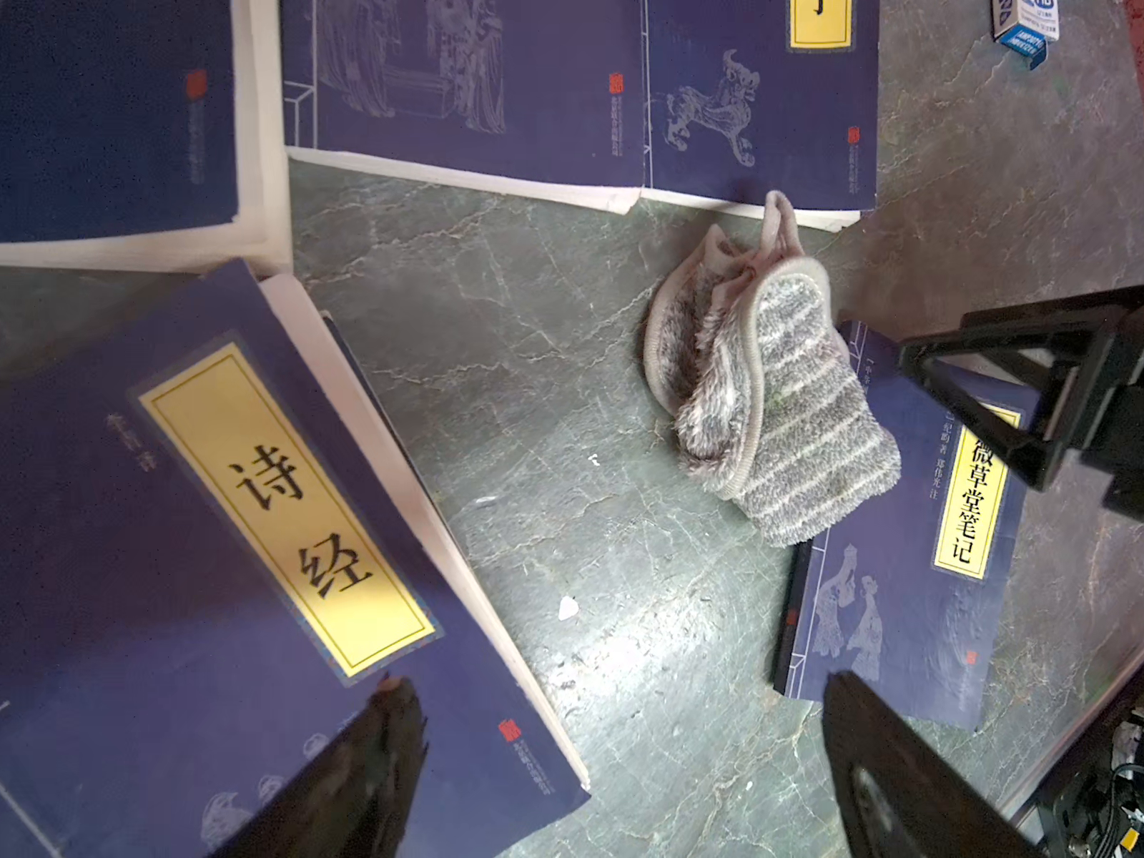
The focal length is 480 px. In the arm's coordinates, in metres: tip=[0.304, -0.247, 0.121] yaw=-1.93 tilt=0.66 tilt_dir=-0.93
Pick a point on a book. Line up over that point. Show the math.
Book: at (201, 538)
Spot straight below the gripper: (518, 578)
Gap right in the image ≈ -0.092 m
Gap up in the image ≈ 0.025 m
Image right, in the arm's axes = (cos(yaw), sin(yaw)) = (cos(-1.93), sin(-1.93)) = (-0.352, -0.936)
Image up, in the arm's axes = (-sin(yaw), cos(yaw)) = (0.936, -0.352)
Move = gap right × image right + gap up × image up = -0.092 × (-0.352, -0.936) + 0.025 × (0.936, -0.352) = (0.056, 0.077) m
Goal = tip + move = (0.304, -0.247) + (0.056, 0.077) = (0.360, -0.170) m
Length of the move = √(0.056² + 0.077²) = 0.095 m
Lined up already (within 0.02 m)? 0.095 ≥ 0.02, so no
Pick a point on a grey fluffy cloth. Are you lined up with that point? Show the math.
Grey fluffy cloth: at (788, 448)
Spot straight below the gripper: (518, 578)
Gap right in the image ≈ 0.104 m
Gap up in the image ≈ 0.050 m
Image right, in the arm's axes = (cos(yaw), sin(yaw)) = (cos(-1.93), sin(-1.93)) = (-0.352, -0.936)
Image up, in the arm's axes = (-sin(yaw), cos(yaw)) = (0.936, -0.352)
Move = gap right × image right + gap up × image up = 0.104 × (-0.352, -0.936) + 0.050 × (0.936, -0.352) = (0.010, -0.115) m
Goal = tip + move = (0.304, -0.247) + (0.010, -0.115) = (0.314, -0.362) m
Length of the move = √(0.010² + (-0.115)²) = 0.115 m
Lined up (within 0.02 m)? 0.115 ≥ 0.02, so no
